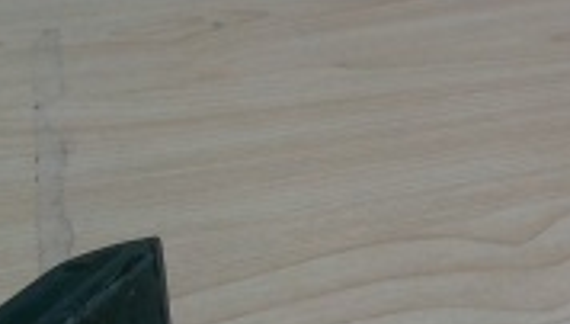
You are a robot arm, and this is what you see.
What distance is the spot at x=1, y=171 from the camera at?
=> The spot at x=1, y=171 has a depth from the camera of 232 millimeters.
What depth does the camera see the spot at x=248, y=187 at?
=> The spot at x=248, y=187 has a depth from the camera of 215 millimeters.
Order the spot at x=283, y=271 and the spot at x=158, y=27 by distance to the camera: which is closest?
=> Of the spot at x=283, y=271 and the spot at x=158, y=27, the shallower in depth is the spot at x=283, y=271.
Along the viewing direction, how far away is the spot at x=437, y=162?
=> Seen from the camera, the spot at x=437, y=162 lies at a depth of 219 millimeters.
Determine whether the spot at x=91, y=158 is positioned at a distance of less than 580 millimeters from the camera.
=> yes
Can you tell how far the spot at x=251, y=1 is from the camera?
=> The spot at x=251, y=1 appears at a camera distance of 326 millimeters.
